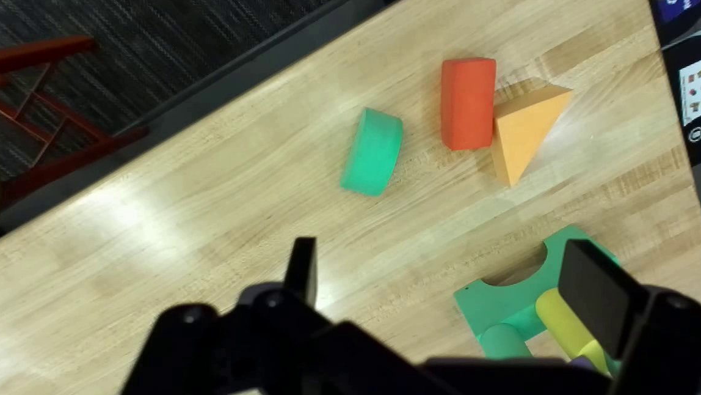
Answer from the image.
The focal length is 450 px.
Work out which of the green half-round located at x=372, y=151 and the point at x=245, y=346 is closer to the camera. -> the point at x=245, y=346
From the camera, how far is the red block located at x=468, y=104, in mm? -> 384 millimetres
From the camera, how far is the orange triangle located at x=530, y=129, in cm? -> 40.0 centimetres
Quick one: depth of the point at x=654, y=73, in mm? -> 434 millimetres
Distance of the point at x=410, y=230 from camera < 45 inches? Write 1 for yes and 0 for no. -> 1
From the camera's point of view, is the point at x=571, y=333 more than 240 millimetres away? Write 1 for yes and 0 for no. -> 1
